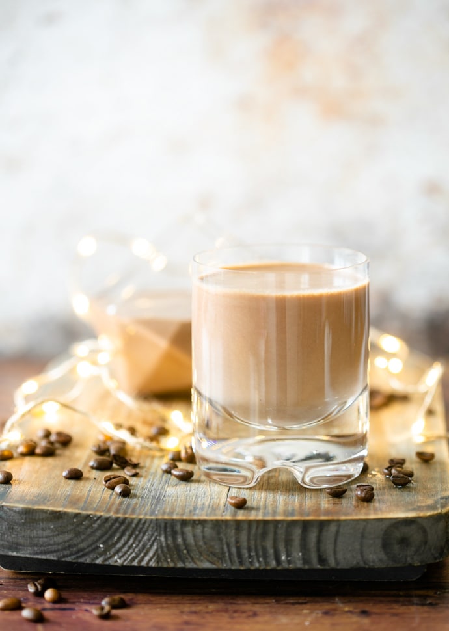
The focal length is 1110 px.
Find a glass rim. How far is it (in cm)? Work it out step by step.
Position in the image: (279, 246)
Edges: (192, 258), (365, 254)
Size in the image = √((365 − 192)² + (258 − 254)²) = 173 px
Actual size ≈ 7.9 cm
Distance = focal length × actual size / size in the image = 1110 × 7.9 / 173 = 50.7 cm
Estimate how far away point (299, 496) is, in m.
0.460
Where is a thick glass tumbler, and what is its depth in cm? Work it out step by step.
Position in the image: (280, 363)
Edges: (280, 246), (282, 467)
Size in the image = √((282 − 280)² + (467 − 246)²) = 221 px
Actual size ≈ 9.3 cm
Distance = focal length × actual size / size in the image = 1110 × 9.3 / 221 = 46.7 cm
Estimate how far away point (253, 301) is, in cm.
46.2
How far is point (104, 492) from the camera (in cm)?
46.6
